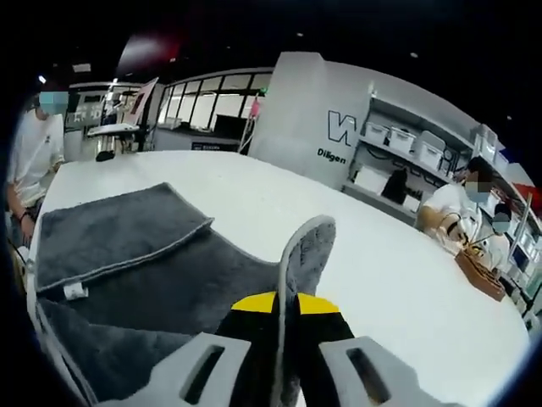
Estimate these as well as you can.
[request] whats closer to the camera the surface at (416, 197) or the surface at (362, 247)
[reply] the surface at (362, 247)
[request] If I'm looking through this camera, how far away is the surface at (351, 70)? (Unit: feet) Round it.
[reply] 7 ft
[request] Is the surface at (311, 261) or is the surface at (261, 134) the farther one from the camera?
[reply] the surface at (261, 134)
[request] Can you tell me whether the surface at (428, 169) or the surface at (319, 81) is closer to the camera?
[reply] the surface at (428, 169)
